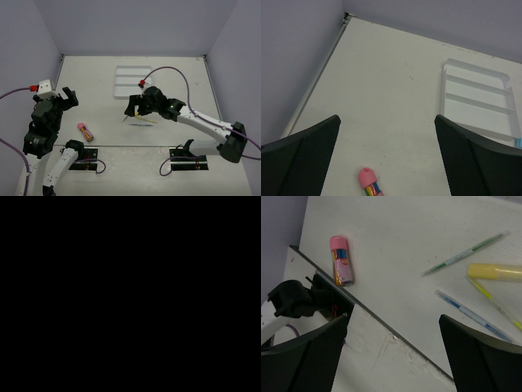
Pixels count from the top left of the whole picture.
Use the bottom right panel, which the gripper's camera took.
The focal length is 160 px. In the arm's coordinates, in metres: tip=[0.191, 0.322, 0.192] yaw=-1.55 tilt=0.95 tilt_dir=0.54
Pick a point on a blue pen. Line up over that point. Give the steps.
Blue pen: at (473, 315)
Where the gripper would land: (449, 298)
Gap right in the picture ≈ 0.041 m
Gap up in the picture ≈ -0.027 m
Picture right, in the arm's axes = (cos(yaw), sin(yaw)) = (cos(-1.55), sin(-1.55)) = (0.021, -1.000)
Picture up, in the arm's axes = (-sin(yaw), cos(yaw)) = (1.000, 0.021)
Move = gap right × picture right + gap up × picture up = 0.041 × (0.021, -1.000) + (-0.027) × (1.000, 0.021) = (-0.026, -0.042) m
Goal = tip + move = (0.191, 0.322) + (-0.026, -0.042) = (0.165, 0.280) m
Length of the move = √((-0.026)² + (-0.042)²) = 0.049 m
Already lined up (within 0.02 m)? 0.049 ≥ 0.02, so no
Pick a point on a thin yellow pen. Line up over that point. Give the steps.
Thin yellow pen: at (495, 303)
Where the gripper would land: (449, 298)
Gap right in the picture ≈ 0.073 m
Gap up in the picture ≈ -0.003 m
Picture right, in the arm's axes = (cos(yaw), sin(yaw)) = (cos(-1.55), sin(-1.55)) = (0.021, -1.000)
Picture up, in the arm's axes = (-sin(yaw), cos(yaw)) = (1.000, 0.021)
Move = gap right × picture right + gap up × picture up = 0.073 × (0.021, -1.000) + (-0.003) × (1.000, 0.021) = (-0.001, -0.073) m
Goal = tip + move = (0.191, 0.322) + (-0.001, -0.073) = (0.190, 0.249) m
Length of the move = √((-0.001)² + (-0.073)²) = 0.073 m
Already lined up (within 0.02 m)? 0.073 ≥ 0.02, so no
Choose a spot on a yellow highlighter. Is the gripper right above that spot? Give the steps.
Yellow highlighter: at (495, 272)
Where the gripper would land: (449, 298)
Gap right in the picture ≈ 0.071 m
Gap up in the picture ≈ 0.046 m
Picture right, in the arm's axes = (cos(yaw), sin(yaw)) = (cos(-1.55), sin(-1.55)) = (0.021, -1.000)
Picture up, in the arm's axes = (-sin(yaw), cos(yaw)) = (1.000, 0.021)
Move = gap right × picture right + gap up × picture up = 0.071 × (0.021, -1.000) + 0.046 × (1.000, 0.021) = (0.047, -0.070) m
Goal = tip + move = (0.191, 0.322) + (0.047, -0.070) = (0.238, 0.252) m
Length of the move = √(0.047² + (-0.070)²) = 0.084 m
Lined up (within 0.02 m)? 0.084 ≥ 0.02, so no
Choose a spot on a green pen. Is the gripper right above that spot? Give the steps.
Green pen: at (465, 253)
Where the gripper would land: (449, 298)
Gap right in the picture ≈ 0.024 m
Gap up in the picture ≈ 0.080 m
Picture right, in the arm's axes = (cos(yaw), sin(yaw)) = (cos(-1.55), sin(-1.55)) = (0.021, -1.000)
Picture up, in the arm's axes = (-sin(yaw), cos(yaw)) = (1.000, 0.021)
Move = gap right × picture right + gap up × picture up = 0.024 × (0.021, -1.000) + 0.080 × (1.000, 0.021) = (0.081, -0.022) m
Goal = tip + move = (0.191, 0.322) + (0.081, -0.022) = (0.272, 0.300) m
Length of the move = √(0.081² + (-0.022)²) = 0.084 m
Lined up (within 0.02 m)? 0.084 ≥ 0.02, so no
